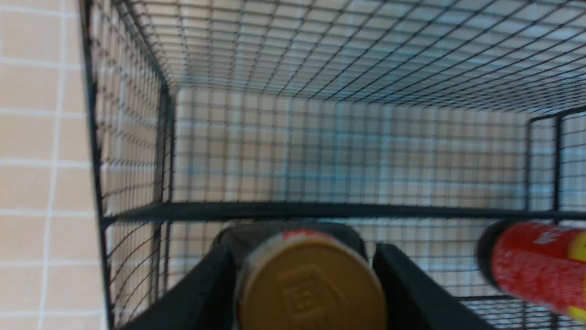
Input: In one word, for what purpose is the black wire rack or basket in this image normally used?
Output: Storage
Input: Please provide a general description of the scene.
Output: The image looks into a black wire-mesh rack or basket set against a light tiled surface. A round orange-brown object is seen at the bottom between the dark fingers of a gripper, and a red object with yellow markings lies at the right. Much of the wire structure is otherwise empty.
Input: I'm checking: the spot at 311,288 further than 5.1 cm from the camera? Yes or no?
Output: yes
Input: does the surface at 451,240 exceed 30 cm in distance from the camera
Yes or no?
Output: yes
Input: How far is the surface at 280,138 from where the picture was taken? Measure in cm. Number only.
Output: 38.6
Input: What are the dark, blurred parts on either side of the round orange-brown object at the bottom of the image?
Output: Gripper fingers
